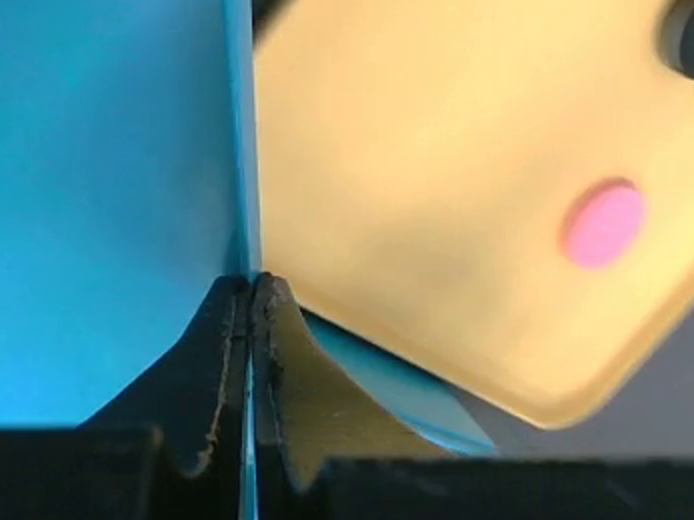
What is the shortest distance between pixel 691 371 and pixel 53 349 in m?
0.446

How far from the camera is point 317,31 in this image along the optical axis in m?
0.258

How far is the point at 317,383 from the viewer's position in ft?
0.309

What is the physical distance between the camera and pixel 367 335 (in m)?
0.339

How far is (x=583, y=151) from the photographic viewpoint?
355 millimetres

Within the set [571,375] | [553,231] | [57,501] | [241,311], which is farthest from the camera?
[571,375]

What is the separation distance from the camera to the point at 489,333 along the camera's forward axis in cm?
39.3

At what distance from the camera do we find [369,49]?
272 millimetres

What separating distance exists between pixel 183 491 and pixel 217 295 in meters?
0.088

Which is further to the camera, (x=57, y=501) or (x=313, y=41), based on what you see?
(x=313, y=41)

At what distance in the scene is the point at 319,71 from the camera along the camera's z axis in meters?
0.266

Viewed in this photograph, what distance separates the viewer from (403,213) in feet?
1.058

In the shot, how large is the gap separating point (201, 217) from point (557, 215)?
257mm

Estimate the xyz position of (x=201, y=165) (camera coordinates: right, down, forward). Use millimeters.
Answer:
(-26, -17, 138)

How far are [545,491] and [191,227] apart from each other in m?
0.117

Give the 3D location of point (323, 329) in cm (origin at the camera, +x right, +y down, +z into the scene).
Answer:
(-1.1, 2.8, 32.6)

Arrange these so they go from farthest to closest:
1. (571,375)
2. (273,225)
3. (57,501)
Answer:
(571,375), (273,225), (57,501)

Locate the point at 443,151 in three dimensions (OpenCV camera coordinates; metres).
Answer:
(0.037, -0.044, 0.314)

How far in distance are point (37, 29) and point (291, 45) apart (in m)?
0.134

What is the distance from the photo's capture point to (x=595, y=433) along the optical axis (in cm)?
49.4

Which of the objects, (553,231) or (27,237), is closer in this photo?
(27,237)

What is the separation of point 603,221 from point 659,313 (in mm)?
98

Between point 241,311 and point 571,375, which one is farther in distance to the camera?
point 571,375
